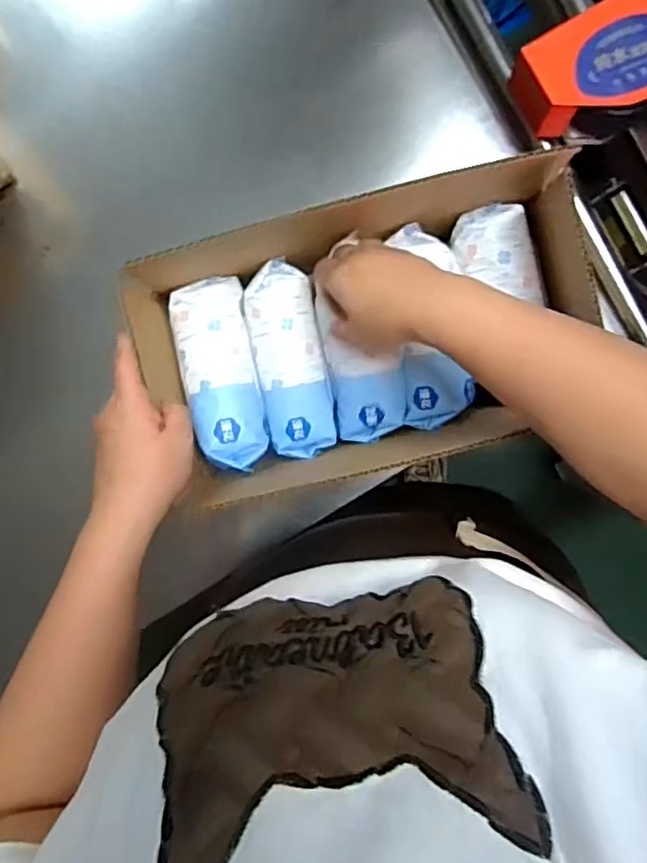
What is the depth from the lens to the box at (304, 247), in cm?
51.9
